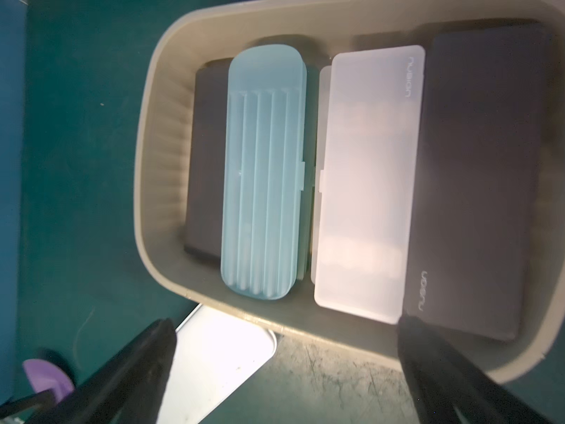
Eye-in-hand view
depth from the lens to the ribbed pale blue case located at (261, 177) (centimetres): 23.0
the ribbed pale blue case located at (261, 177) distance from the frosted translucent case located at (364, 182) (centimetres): 9.5
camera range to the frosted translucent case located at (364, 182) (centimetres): 21.2
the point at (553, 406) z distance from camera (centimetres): 20.5
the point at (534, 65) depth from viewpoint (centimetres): 15.6
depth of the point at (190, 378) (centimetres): 27.3
